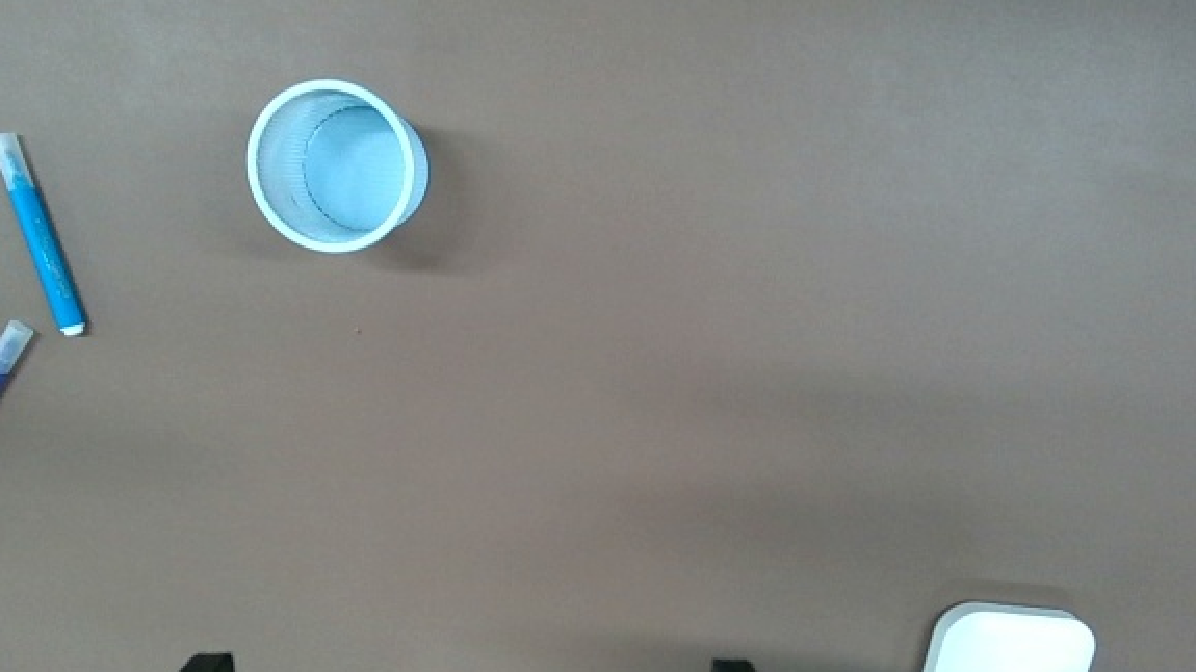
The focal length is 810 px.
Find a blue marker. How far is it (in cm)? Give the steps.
Pixel: (42, 246)
Opposite edges: (1, 134), (76, 333)
Size in pixels = sqrt((76 - 1)**2 + (333 - 134)**2) = 213 px
Actual size ~ 13.3 cm
Distance = focal length * actual size / size in pixels = 810 * 13.3 / 213 = 50.6 cm
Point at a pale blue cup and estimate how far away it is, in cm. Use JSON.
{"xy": [338, 165], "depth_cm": 51.7}
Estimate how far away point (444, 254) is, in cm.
53.8
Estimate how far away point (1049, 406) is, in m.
0.57
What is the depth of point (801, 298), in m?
0.55
